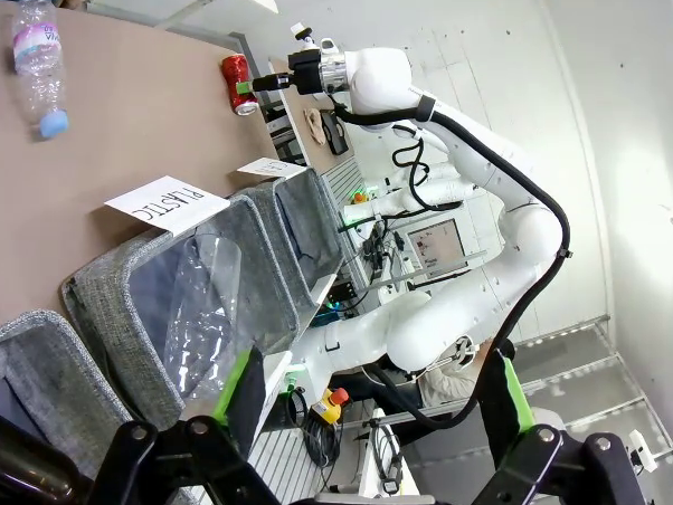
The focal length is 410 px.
**Question:** Find which of the spot at (583, 273) and the spot at (150, 67) lies farther from the camera.
**Answer:** The spot at (583, 273).

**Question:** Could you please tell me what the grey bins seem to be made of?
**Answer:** The grey bins seem to be covered in woven fabric.

**Question:** Answer this for the image: the spot at (190, 294) closer to the camera than the spot at (22, 224)? (Y/N)
**Answer:** N.

**Question:** Tell me how far into the scene the red can at (237, 84) sits, measured from the camera. (Unit: inches) A rough figure will do.
**Answer:** 31 inches.

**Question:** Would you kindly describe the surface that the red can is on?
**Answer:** The red can is on a plain brown tabletop.

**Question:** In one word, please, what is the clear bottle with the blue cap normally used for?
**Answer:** Drinking

**Question:** So which is further, the spot at (623, 117) or the spot at (442, 11)?
**Answer:** The spot at (442, 11).

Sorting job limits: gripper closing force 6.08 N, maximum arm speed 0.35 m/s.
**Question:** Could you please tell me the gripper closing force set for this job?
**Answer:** 6.08 N

